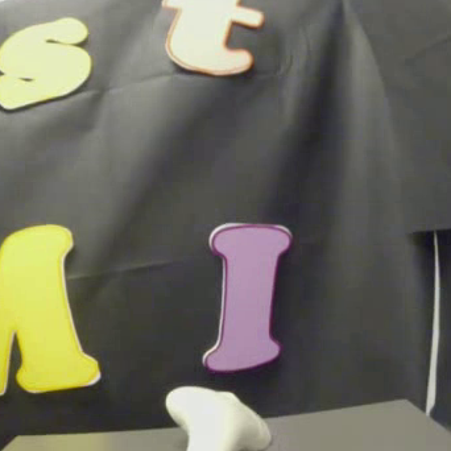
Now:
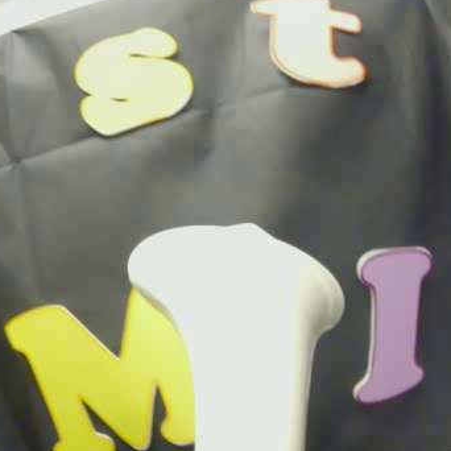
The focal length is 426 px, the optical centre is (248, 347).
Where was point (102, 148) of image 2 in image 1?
[3, 120]
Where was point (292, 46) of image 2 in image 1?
[187, 38]
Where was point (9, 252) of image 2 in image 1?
out of view
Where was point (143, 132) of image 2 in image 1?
[39, 108]
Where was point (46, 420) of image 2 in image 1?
out of view
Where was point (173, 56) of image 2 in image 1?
[81, 43]
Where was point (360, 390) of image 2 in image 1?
[209, 358]
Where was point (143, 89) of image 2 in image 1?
[48, 71]
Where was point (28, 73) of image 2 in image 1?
out of view
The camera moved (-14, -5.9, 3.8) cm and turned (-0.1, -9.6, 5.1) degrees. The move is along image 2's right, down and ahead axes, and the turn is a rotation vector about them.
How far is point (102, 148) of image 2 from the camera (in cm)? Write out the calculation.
In image 1: (3, 120)
Lens distortion: too large to triangulate
Depth ≈ 58.3 cm
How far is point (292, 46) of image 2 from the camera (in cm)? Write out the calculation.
In image 1: (187, 38)
Lens distortion: too large to triangulate
Depth ≈ 52.4 cm
